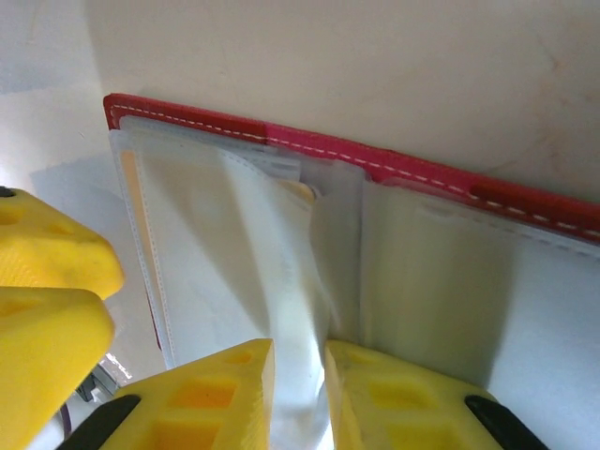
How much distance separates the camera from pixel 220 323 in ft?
0.373

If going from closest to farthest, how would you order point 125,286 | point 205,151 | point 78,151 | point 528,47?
point 528,47
point 205,151
point 78,151
point 125,286

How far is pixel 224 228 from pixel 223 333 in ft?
0.130

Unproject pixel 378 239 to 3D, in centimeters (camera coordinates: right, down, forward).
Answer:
(1.5, 0.3, 6.8)

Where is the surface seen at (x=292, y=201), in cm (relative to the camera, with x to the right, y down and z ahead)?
(-0.1, -0.5, 7.5)

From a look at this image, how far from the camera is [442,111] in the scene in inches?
2.23

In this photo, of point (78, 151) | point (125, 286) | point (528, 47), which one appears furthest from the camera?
point (125, 286)

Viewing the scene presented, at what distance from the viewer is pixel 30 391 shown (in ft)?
0.225

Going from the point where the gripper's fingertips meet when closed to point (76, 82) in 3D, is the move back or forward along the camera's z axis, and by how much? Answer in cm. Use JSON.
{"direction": "forward", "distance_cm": 3.0}

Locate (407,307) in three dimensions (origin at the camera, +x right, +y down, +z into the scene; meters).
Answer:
(0.021, 0.016, 0.071)

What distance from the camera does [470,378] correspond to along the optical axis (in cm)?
6.9

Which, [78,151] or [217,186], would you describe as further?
[78,151]

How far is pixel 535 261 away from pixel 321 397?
67mm

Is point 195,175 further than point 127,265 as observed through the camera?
No

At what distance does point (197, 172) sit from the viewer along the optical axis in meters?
0.091

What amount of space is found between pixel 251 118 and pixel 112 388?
286mm

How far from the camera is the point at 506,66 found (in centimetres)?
4.9

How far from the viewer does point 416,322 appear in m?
0.071

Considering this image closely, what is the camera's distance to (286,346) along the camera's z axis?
0.319 ft

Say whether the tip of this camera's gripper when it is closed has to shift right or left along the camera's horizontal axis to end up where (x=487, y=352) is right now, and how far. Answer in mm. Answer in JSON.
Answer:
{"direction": "right", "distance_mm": 32}

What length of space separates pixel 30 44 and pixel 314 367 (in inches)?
5.88

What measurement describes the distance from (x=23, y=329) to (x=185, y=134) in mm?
53

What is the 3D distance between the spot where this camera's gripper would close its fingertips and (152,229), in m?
0.061

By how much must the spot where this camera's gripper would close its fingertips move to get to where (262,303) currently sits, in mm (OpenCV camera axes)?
(-11, -13, 2)

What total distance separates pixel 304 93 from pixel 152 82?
0.051 meters

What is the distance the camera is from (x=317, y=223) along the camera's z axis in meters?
0.074

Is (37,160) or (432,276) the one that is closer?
(432,276)
